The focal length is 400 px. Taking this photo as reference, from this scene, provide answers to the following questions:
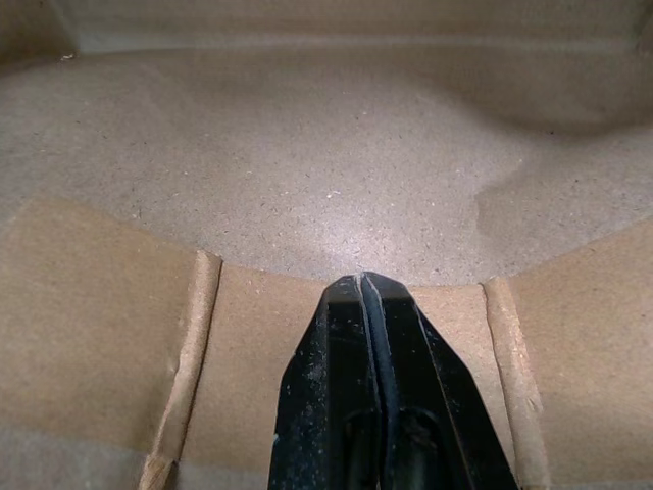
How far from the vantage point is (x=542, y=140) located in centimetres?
15.8

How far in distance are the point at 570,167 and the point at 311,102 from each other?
0.102m

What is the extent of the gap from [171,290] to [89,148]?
7.2cm

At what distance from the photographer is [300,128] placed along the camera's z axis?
0.521ft

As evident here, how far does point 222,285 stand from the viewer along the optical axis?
121 mm

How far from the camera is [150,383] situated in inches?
3.79

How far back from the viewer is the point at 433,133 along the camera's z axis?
0.159 meters

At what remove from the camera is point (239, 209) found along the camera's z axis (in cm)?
14.0

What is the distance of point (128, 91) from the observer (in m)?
0.161

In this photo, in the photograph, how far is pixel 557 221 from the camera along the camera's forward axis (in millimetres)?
128

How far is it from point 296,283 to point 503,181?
0.273 feet

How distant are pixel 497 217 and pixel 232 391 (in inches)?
3.88

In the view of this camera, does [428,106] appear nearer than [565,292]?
No

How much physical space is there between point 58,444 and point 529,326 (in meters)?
0.116

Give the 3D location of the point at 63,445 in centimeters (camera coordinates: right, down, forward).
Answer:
(-5.3, 4.1, 8.2)

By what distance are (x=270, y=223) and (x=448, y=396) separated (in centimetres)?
9.0

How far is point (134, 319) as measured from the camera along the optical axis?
0.103 m

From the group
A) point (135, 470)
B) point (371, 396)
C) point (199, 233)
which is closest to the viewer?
point (371, 396)

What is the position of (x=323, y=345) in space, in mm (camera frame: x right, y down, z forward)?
(0, 17, 69)

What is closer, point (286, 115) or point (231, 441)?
point (231, 441)

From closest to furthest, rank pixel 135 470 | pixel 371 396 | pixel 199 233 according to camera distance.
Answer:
pixel 371 396, pixel 135 470, pixel 199 233

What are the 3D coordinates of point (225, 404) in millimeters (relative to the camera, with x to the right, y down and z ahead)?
(-24, 40, 99)

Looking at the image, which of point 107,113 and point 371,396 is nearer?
point 371,396
